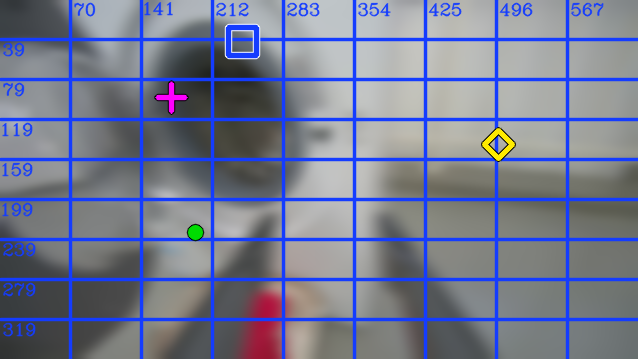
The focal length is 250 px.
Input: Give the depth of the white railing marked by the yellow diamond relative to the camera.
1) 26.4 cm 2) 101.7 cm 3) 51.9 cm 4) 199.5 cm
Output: 2) 101.7 cm
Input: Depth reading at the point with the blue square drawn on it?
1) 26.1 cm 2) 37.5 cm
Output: 2) 37.5 cm
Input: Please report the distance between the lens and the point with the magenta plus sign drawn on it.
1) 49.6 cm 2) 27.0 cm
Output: 1) 49.6 cm
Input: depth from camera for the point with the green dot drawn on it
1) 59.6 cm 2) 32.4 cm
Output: 1) 59.6 cm
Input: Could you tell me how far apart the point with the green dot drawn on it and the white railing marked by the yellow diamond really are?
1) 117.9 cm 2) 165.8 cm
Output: 1) 117.9 cm
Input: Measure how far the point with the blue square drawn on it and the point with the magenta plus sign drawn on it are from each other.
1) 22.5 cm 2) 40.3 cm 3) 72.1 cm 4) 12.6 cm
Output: 1) 22.5 cm
